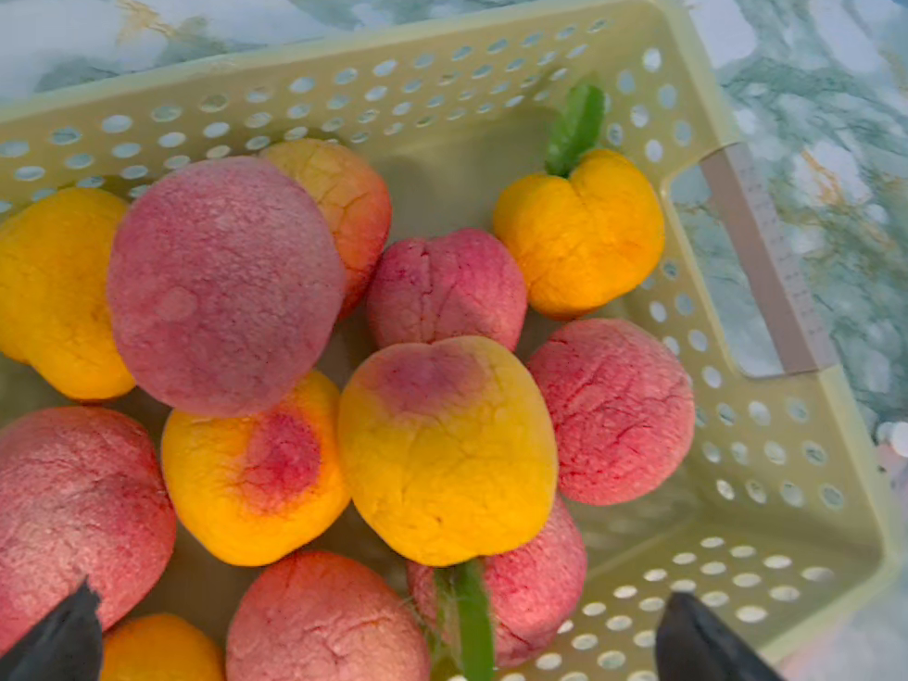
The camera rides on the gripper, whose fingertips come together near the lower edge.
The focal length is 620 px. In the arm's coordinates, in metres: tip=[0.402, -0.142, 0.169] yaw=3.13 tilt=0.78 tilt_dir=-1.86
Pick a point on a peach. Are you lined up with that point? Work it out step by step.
Peach: pixel (224, 285)
Spot straight below the gripper: (278, 544)
Gap right in the picture ≈ -0.023 m
Gap up in the picture ≈ 0.065 m
Picture right, in the arm's axes = (cos(yaw), sin(yaw)) = (cos(3.13), sin(3.13)) = (-1.000, 0.012)
Picture up, in the arm's axes = (-sin(yaw), cos(yaw)) = (-0.012, -1.000)
Move = gap right · picture right + gap up · picture up = -0.023 · (-1.000, 0.012) + 0.065 · (-0.012, -1.000) = (0.022, -0.065) m
Target = tip + move = (0.402, -0.142) + (0.022, -0.065) = (0.424, -0.207) m
Length of the move = √(0.022² + (-0.065)²) = 0.069 m
Lined up (within 0.02 m)? 0.069 ≥ 0.02, so no
